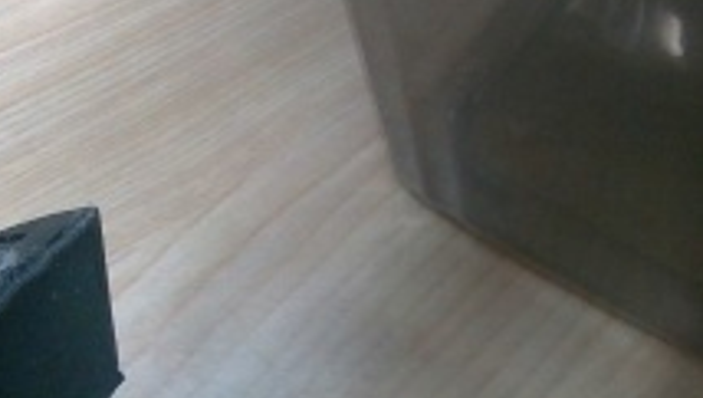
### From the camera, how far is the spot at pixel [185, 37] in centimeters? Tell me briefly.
The spot at pixel [185, 37] sits about 20.8 centimetres away.

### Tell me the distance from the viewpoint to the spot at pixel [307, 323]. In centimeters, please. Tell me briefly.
About 15.3 centimetres.

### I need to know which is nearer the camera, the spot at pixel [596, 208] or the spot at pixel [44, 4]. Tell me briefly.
The spot at pixel [596, 208].

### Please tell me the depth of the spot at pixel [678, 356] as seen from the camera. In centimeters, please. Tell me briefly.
Roughly 14.1 centimetres.

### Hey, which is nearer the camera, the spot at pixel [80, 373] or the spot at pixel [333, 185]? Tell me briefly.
That's the spot at pixel [80, 373].

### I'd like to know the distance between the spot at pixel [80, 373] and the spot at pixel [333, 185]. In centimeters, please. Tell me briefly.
That's roughly 9.8 centimetres.

